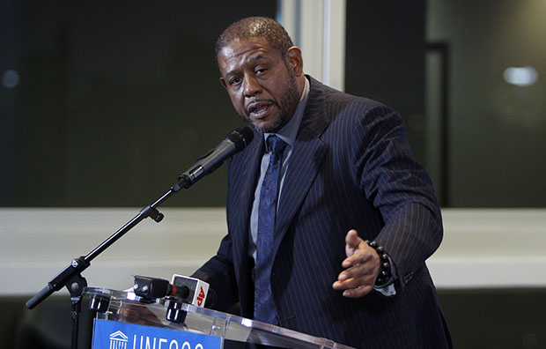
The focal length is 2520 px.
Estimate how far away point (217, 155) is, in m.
5.18
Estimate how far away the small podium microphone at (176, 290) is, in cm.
507.0
